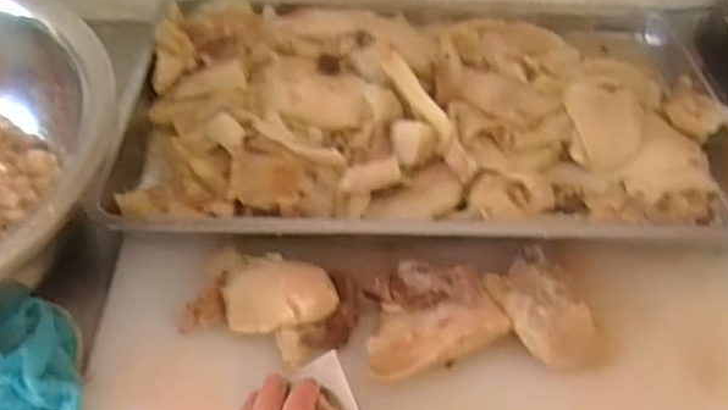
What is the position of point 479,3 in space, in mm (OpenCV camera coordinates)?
(138, -242, 895)

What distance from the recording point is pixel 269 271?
60.2 centimetres

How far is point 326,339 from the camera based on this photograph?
0.57 meters

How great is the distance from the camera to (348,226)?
0.62m

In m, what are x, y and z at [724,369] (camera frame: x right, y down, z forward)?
(0.275, 0.125, 0.569)

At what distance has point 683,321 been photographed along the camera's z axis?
23.99 inches

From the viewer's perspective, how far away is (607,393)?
0.56 m

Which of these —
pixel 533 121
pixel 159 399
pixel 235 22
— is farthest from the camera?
pixel 235 22

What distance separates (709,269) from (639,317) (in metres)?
0.09

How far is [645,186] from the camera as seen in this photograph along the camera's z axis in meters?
0.68

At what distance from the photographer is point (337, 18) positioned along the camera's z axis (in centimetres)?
83.8

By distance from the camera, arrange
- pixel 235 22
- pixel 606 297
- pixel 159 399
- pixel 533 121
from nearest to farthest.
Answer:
pixel 159 399, pixel 606 297, pixel 533 121, pixel 235 22

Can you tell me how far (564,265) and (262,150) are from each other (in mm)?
279

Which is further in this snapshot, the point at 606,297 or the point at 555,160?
the point at 555,160

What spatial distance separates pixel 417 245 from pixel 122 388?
0.864 ft

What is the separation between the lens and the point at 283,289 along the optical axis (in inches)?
22.78

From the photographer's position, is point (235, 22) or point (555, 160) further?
point (235, 22)

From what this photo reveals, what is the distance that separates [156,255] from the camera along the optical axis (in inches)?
24.65

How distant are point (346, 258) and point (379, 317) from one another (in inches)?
2.62

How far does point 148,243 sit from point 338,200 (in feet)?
0.54

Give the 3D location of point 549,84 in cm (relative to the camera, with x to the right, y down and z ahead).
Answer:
(17.9, -11.7, 72.5)

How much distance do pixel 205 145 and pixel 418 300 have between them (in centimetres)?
23.4
